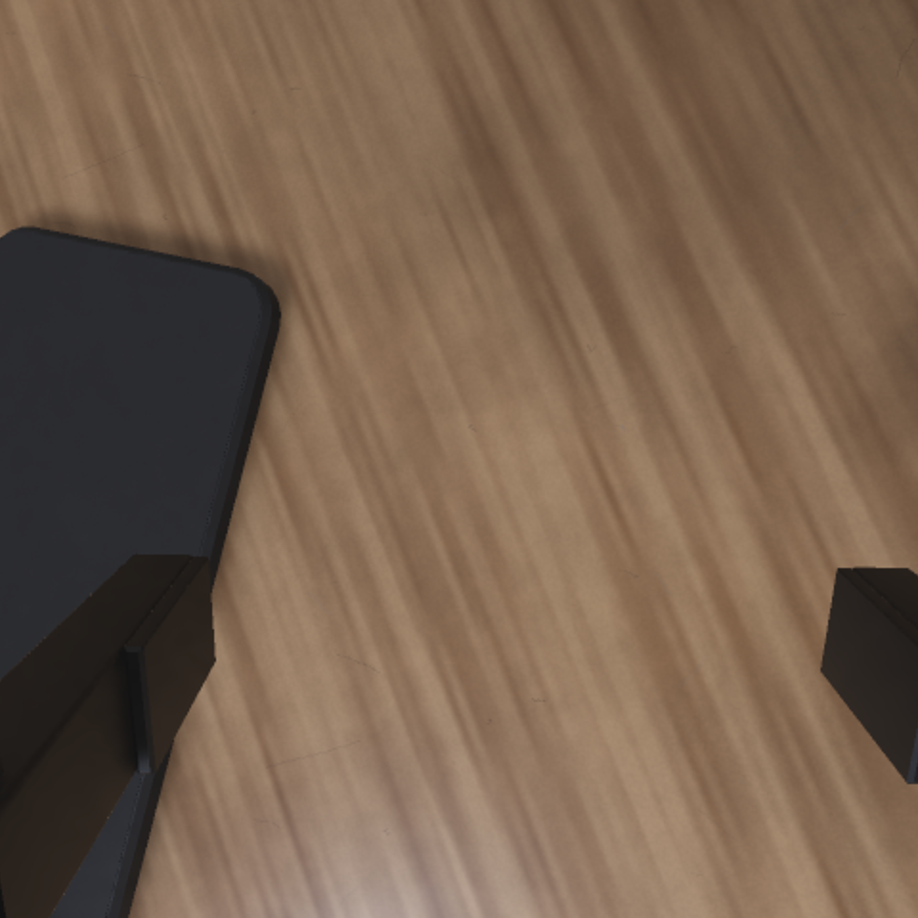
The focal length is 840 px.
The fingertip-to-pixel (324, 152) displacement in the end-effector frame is 0.041 m to the left, 0.069 m up and 0.099 m forward.
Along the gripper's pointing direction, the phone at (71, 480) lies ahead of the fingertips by 0.074 m.
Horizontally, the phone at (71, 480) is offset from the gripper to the left.
